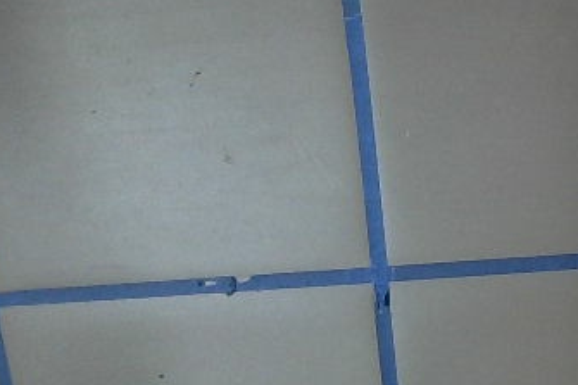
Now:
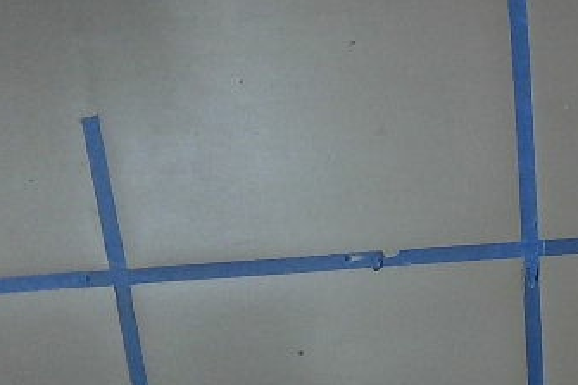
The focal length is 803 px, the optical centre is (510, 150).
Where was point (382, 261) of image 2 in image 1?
[234, 286]
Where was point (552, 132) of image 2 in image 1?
[396, 159]
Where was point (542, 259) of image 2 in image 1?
[392, 285]
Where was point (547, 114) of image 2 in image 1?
[390, 142]
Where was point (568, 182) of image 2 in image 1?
[414, 208]
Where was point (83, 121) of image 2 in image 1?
out of view
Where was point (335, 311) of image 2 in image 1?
[193, 335]
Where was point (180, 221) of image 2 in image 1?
[41, 246]
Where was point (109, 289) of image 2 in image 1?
out of view
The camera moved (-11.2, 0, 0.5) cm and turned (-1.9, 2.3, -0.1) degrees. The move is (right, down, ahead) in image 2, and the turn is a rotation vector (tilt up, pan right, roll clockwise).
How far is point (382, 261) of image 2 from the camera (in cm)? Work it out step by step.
Match in image 1: (234, 286)
Lens distortion: small
Corrected for the turn = (234, 286) rotated by (1.9, -2.3, 0.1) degrees = (199, 260)
Shift in x = 199 − 382 = -183 px
Pixels from centre = 199 − 510 = -311 px
Depth = (focal length × move right − pixels from centre × move ahead) ÷ shift = (803 × (-11.2) − (-311) × 0.5) ÷ (-183) = (-8993.6 − (-155.5)) ÷ (-183) = -8838.1 ÷ (-183) = 48.3 cm
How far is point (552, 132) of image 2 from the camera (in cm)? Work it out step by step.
Match in image 1: (396, 159)
Lens distortion: small
Corrected for the turn = (396, 159) rotated by (1.9, -2.3, 0.1) degrees = (363, 132)
Shift in x = 363 − 552 = -189 px
Pixels from centre = 363 − 510 = -147 px
Depth = (focal length × move right − pixels from centre × move ahead) ÷ shift = (803 × (-11.2) − (-147) × 0.5) ÷ (-189) = (-8993.6 − (-73.5)) ÷ (-189) = -8920.1 ÷ (-189) = 47.2 cm
